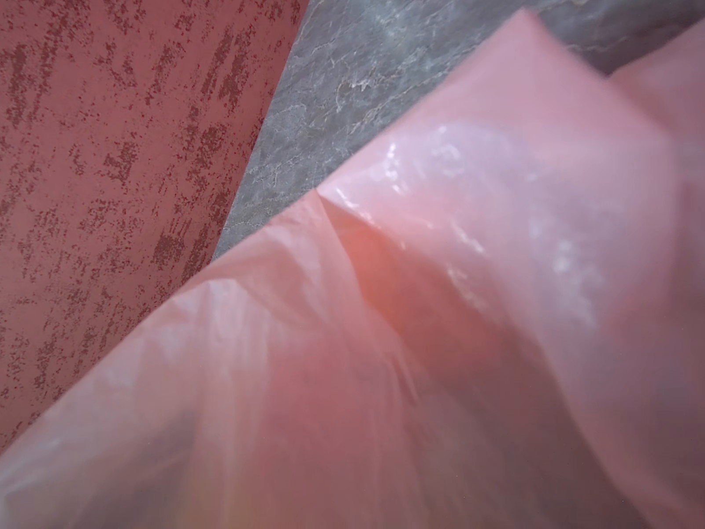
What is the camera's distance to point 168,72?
0.997ft

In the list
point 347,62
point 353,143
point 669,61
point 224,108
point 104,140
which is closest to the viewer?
point 669,61

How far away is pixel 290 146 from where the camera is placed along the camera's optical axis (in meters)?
0.274

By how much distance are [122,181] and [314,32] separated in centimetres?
25.6

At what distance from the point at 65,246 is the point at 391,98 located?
1.158 feet

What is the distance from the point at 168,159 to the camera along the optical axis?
327 millimetres

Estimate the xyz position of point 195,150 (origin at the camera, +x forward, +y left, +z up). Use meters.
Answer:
(0.345, 0.194, 0.131)

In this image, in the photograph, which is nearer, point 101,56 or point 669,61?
point 669,61

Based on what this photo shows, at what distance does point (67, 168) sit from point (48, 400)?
9.92 inches

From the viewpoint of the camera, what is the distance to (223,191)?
0.380 m

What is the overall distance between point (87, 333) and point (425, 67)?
0.427 m

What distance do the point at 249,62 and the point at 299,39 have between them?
8.2 cm

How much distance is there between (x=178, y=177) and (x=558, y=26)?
0.364 metres

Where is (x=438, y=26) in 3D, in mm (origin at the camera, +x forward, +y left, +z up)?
(184, -52, 137)

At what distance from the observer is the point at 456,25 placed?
17.5 centimetres

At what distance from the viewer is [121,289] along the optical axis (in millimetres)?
333

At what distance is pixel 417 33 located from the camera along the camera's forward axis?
0.195 metres

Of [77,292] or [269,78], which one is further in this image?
[269,78]

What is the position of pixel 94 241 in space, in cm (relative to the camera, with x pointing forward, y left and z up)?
(30.2, 28.7, 2.4)

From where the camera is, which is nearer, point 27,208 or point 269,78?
point 27,208

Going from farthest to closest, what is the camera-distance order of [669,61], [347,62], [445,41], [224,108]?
1. [224,108]
2. [347,62]
3. [445,41]
4. [669,61]

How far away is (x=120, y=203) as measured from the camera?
12.14 inches

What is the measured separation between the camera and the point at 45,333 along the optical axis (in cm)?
29.6
